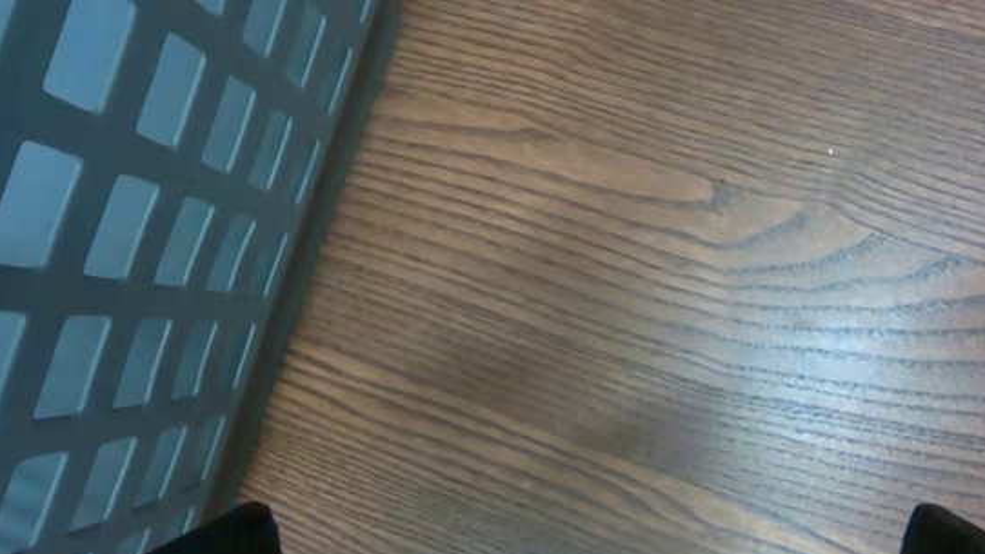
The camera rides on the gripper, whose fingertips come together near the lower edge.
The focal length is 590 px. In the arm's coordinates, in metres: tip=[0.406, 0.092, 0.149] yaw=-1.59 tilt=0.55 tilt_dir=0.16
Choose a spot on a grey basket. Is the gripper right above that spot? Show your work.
Grey basket: pixel (175, 108)
Going straight down, the gripper lands at: (617, 438)
Error right in the picture ≈ -0.104 m
Error up in the picture ≈ 0.091 m
Picture right, in the arm's axes = (cos(yaw), sin(yaw)) = (cos(-1.59), sin(-1.59)) = (-0.019, -1.000)
Picture up, in the arm's axes = (-sin(yaw), cos(yaw)) = (1.000, -0.019)
Move = error right · picture right + error up · picture up = -0.104 · (-0.019, -1.000) + 0.091 · (1.000, -0.019) = (0.093, 0.102) m
Goal = tip + move = (0.406, 0.092) + (0.093, 0.102) = (0.499, 0.194) m
Distance to move = √(0.093² + 0.102²) = 0.138 m
Lined up (within 0.02 m)? 0.138 ≥ 0.02, so no
